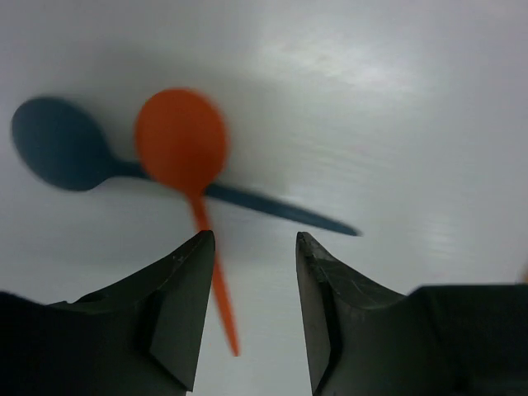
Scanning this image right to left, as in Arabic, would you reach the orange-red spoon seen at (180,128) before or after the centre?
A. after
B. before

A

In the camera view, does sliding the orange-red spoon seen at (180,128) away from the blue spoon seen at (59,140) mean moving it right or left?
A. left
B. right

B

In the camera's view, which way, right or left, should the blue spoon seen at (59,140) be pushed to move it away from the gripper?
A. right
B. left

B

